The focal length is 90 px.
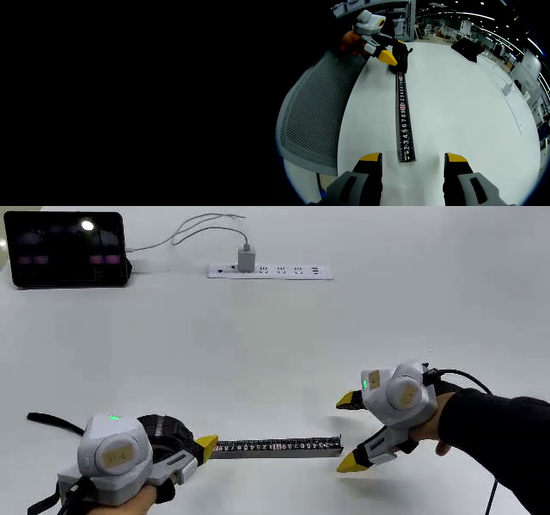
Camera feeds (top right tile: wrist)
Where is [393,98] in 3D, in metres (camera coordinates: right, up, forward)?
(-0.046, 0.023, 0.203)

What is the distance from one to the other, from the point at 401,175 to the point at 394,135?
72mm

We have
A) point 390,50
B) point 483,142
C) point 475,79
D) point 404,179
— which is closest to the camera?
point 404,179

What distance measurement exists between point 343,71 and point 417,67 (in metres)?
0.256

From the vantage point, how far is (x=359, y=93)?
0.700 ft

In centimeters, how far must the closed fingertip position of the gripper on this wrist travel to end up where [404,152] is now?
1.7

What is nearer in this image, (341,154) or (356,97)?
(341,154)

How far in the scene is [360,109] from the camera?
184 millimetres

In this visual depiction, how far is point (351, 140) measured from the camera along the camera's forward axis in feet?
0.470

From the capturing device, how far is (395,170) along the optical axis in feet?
0.404

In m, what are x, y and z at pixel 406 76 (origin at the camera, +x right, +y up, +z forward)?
(-0.020, 0.094, 0.252)

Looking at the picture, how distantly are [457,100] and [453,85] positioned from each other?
0.056 meters

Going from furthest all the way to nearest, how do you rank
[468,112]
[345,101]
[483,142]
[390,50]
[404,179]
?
1. [390,50]
2. [345,101]
3. [468,112]
4. [483,142]
5. [404,179]

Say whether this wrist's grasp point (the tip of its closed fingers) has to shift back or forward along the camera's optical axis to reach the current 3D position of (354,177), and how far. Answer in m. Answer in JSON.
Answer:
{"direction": "back", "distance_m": 0.078}

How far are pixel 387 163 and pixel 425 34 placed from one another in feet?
14.639

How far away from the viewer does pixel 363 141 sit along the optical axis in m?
0.145

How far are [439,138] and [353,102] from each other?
0.716ft

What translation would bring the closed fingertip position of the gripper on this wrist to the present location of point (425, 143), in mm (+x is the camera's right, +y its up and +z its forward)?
(18, 1, 25)

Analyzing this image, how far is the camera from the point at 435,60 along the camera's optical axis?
32.4 cm

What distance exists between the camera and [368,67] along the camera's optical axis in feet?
0.950

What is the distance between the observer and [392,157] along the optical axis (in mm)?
135

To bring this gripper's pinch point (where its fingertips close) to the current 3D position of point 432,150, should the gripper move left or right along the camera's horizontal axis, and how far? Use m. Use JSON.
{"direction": "right", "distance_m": 0.029}

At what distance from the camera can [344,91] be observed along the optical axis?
8.71 inches

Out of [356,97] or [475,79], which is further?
[475,79]

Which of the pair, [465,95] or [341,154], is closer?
[341,154]

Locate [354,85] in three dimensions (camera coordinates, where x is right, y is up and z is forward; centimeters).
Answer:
(-18.0, 7.3, 23.2)

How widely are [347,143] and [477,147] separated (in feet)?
0.876
